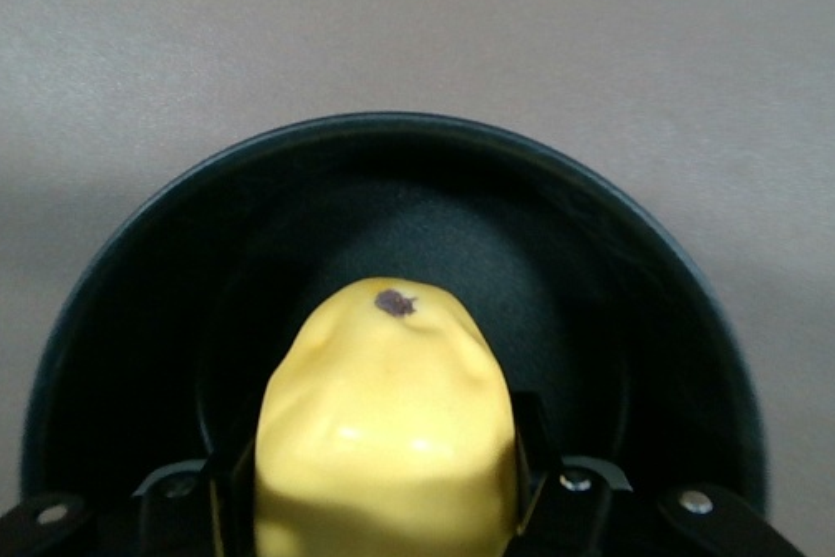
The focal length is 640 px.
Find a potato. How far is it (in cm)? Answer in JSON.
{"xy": [385, 436], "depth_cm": 12.2}
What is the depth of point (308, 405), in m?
0.126
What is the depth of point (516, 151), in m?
0.131
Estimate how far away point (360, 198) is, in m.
0.218
